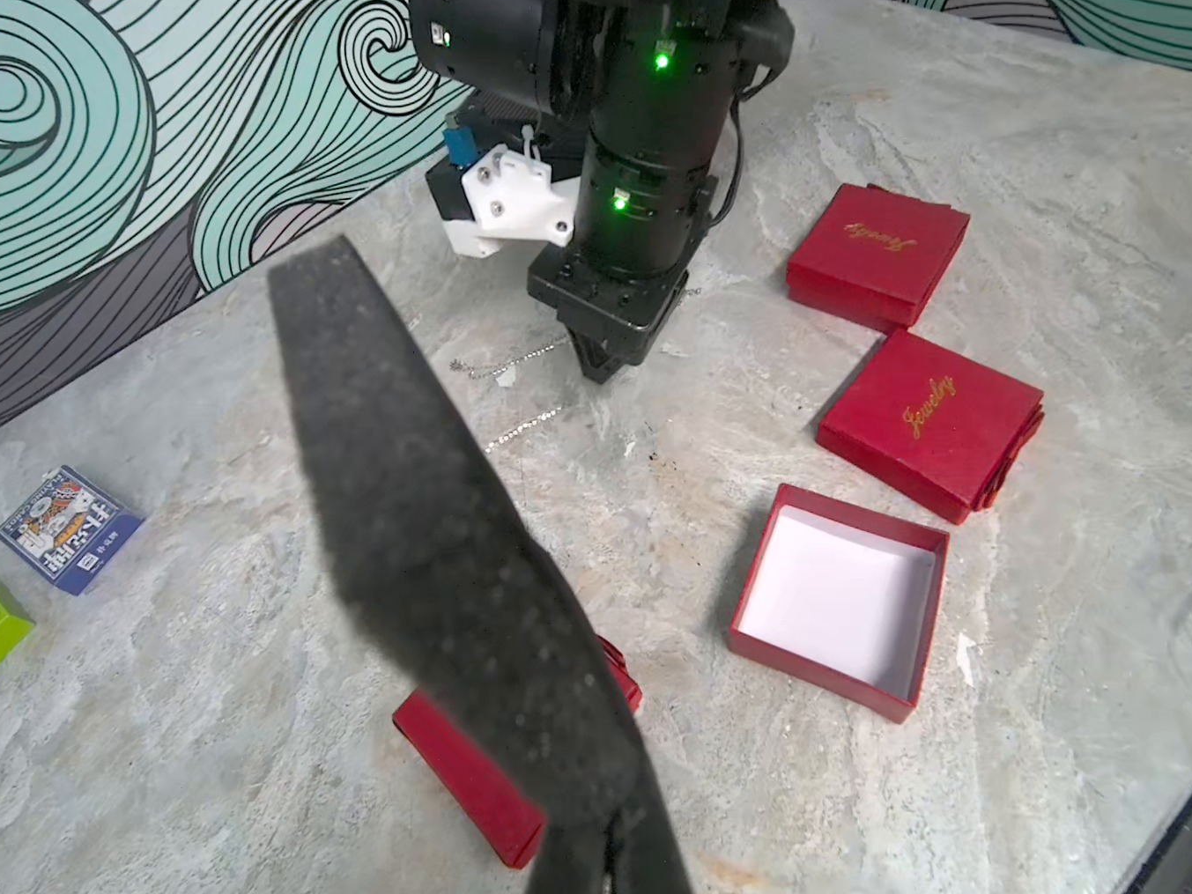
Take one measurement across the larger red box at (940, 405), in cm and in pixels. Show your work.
True span ~ 8.5 cm
Edge pixels: (893, 486), (968, 359)
Apparent span = sqrt((968 - 893)**2 + (486 - 359)**2) = 147 px
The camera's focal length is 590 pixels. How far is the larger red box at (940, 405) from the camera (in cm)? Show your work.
Distance = focal length * true span / apparent span = 590 * 8.5 / 147 = 34.1 cm
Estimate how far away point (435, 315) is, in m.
0.481
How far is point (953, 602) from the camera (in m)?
0.293
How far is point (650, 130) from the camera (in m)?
0.243
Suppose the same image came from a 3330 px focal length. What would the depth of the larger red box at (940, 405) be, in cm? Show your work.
Distance = focal length * true span / apparent span = 3330 * 8.5 / 147 = 192.6 cm
